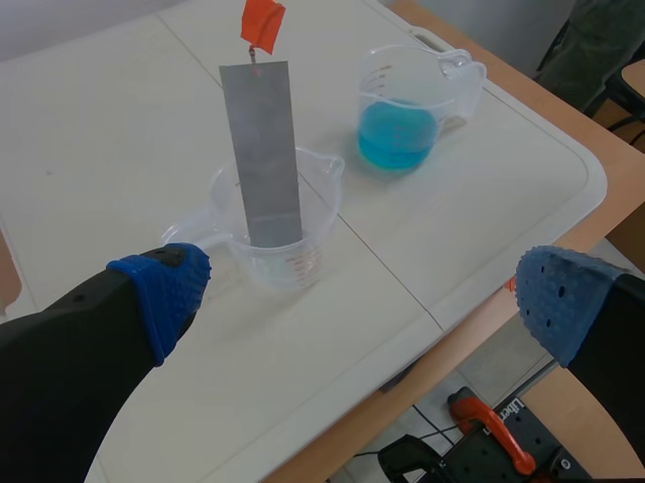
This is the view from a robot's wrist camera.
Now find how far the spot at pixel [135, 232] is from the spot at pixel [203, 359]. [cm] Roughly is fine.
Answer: 13 cm
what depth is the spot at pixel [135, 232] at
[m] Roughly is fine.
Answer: 0.35 m
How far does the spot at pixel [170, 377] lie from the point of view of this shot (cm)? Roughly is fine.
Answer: 29 cm
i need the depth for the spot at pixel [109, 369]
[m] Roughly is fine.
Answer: 0.08 m
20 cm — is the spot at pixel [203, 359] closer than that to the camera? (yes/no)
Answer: no
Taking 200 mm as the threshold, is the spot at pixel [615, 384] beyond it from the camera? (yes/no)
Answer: no
